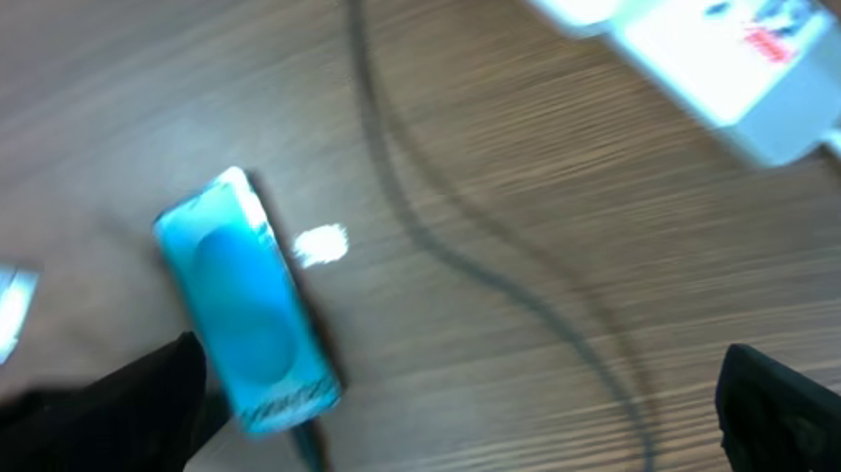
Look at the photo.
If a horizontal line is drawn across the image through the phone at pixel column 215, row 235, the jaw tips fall below it.
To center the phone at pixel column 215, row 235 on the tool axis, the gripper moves 146 millimeters left and 92 millimeters down.
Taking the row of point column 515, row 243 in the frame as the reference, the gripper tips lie below it.
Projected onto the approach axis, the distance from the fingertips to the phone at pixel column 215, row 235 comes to 197 millimeters.
